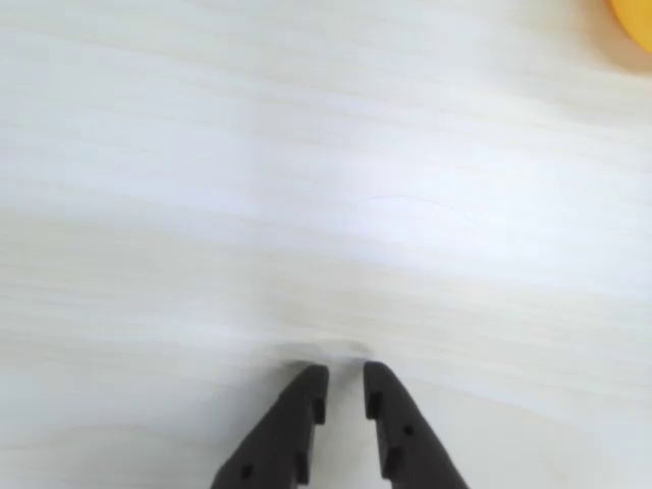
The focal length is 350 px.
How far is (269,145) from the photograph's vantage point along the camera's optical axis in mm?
121

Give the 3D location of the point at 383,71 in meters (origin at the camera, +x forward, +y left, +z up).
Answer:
(0.121, -0.029, 0.067)

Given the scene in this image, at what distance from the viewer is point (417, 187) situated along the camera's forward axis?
122 mm

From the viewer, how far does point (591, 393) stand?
0.411ft

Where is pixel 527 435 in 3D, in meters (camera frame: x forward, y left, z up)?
(0.125, -0.081, -0.059)

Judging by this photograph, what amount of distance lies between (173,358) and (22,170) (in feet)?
0.26

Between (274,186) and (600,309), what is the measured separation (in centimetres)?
12.2

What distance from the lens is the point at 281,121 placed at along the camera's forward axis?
121mm

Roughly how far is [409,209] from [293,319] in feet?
0.18

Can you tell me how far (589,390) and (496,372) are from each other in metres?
0.04

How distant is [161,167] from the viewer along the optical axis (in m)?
0.12

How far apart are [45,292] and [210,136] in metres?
0.08

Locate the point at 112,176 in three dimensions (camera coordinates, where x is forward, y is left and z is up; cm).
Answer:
(11.9, 6.2, 3.1)

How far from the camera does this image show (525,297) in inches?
4.89

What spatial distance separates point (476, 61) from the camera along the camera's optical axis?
12.2 centimetres

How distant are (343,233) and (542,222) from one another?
0.07 metres

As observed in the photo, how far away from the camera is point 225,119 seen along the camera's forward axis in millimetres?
120

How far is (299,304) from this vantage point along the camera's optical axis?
0.400 feet
